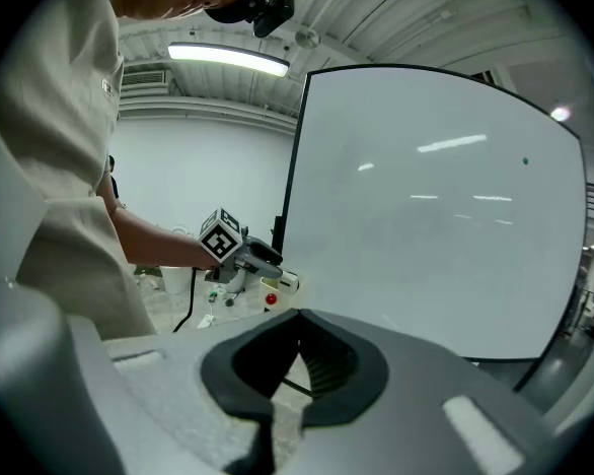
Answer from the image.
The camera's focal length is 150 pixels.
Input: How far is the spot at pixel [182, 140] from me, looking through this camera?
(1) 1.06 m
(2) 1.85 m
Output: 2
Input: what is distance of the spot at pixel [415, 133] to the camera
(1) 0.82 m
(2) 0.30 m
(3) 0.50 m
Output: 2
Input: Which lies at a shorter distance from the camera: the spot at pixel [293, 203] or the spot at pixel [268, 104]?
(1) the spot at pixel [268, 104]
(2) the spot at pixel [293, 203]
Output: 2
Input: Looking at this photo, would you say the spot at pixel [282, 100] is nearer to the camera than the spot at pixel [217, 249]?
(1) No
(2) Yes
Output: 1
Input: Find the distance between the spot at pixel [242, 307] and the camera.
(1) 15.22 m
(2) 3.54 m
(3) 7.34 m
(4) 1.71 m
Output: 4
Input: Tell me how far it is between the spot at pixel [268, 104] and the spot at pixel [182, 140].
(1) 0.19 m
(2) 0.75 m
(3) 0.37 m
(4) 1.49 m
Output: 4
